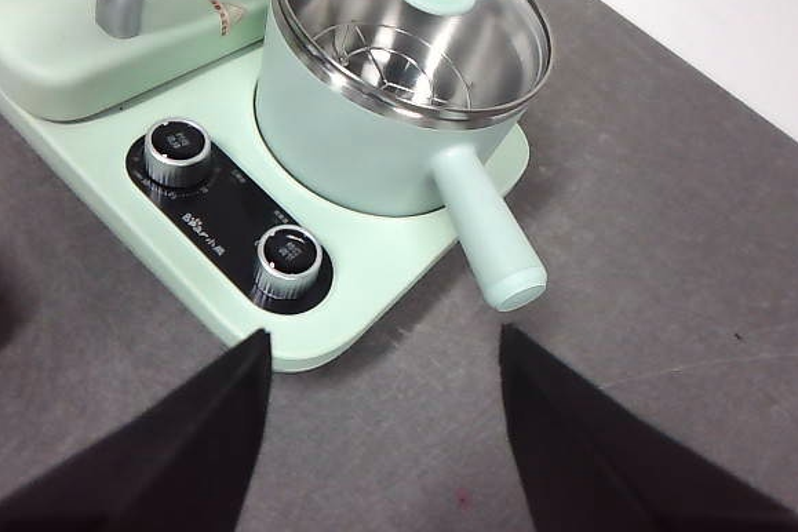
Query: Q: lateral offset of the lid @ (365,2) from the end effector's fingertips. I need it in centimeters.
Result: Left by 1.1 centimetres.
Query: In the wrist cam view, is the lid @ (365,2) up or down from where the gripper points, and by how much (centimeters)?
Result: Up by 4.7 centimetres.
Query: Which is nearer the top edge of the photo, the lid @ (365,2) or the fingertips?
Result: The lid @ (365,2).
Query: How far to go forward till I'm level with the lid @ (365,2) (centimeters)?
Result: ~28.7 centimetres.
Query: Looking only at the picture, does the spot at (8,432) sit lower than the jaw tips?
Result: Yes.
